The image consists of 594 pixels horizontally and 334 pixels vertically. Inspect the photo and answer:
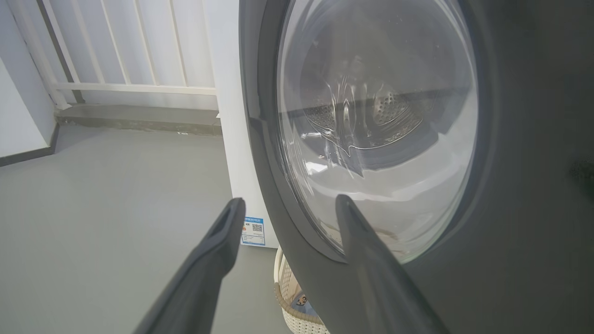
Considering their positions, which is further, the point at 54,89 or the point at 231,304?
the point at 54,89

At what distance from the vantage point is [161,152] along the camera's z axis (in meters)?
1.16

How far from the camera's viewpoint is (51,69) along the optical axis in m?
1.27

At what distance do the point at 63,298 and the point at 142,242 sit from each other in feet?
0.67

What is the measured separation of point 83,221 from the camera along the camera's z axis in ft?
2.43

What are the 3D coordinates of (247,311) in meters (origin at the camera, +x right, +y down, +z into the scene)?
(-0.111, 0.340, 0.520)

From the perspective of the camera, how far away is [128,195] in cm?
85.8

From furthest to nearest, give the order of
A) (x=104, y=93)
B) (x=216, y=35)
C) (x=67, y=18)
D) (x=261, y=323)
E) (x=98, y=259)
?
(x=104, y=93) > (x=67, y=18) > (x=98, y=259) > (x=261, y=323) > (x=216, y=35)

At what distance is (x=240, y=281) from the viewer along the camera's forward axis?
581mm

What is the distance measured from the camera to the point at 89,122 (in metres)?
1.36

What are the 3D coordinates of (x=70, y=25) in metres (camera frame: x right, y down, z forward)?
(-1.189, -0.728, 1.143)

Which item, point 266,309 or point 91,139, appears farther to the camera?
point 91,139

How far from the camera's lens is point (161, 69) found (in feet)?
4.09

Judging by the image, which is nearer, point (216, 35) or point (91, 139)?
point (216, 35)

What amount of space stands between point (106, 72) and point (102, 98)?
0.27 m

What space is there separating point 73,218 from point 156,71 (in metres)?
0.86

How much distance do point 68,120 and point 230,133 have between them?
5.126 ft

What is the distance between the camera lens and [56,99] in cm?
136.0

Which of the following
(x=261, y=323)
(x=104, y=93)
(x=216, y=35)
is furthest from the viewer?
(x=104, y=93)

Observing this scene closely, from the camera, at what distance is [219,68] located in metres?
0.41

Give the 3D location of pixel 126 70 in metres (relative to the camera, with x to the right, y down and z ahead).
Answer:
(-0.944, -0.515, 1.257)

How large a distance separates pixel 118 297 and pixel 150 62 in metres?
1.17

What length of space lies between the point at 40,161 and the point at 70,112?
47.9 cm
